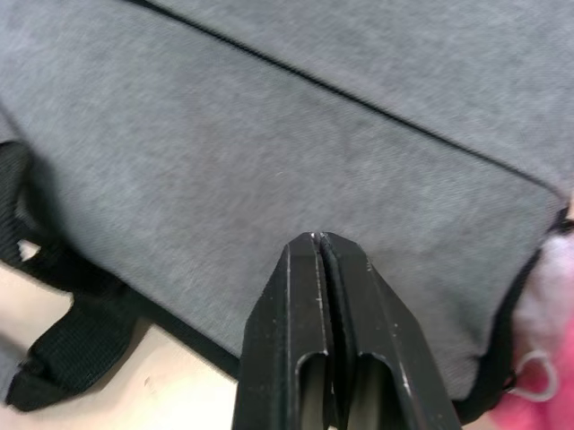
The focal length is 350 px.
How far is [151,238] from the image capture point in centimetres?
10.8

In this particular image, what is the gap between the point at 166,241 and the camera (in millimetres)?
107

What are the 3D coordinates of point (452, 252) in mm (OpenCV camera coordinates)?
(46, 11, 96)

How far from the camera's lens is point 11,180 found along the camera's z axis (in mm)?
118

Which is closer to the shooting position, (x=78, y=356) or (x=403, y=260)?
(x=403, y=260)

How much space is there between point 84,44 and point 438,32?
12.4 centimetres

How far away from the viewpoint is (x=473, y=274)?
9.5 centimetres

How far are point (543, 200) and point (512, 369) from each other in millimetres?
47

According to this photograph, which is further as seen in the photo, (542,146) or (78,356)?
(78,356)

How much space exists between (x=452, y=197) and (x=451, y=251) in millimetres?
15

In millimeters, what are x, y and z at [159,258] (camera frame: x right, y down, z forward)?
(-39, 14, 108)

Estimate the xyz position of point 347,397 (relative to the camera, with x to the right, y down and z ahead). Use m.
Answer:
(0.011, 0.033, 0.062)

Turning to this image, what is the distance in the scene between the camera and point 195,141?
110 millimetres

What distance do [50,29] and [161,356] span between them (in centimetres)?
12.9

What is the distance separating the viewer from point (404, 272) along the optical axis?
0.096 metres

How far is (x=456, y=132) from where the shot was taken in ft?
0.339

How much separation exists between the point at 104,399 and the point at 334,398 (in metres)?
0.110

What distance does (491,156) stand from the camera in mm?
100

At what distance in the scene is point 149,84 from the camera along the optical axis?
0.385 feet

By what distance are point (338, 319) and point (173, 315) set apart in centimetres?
7.3
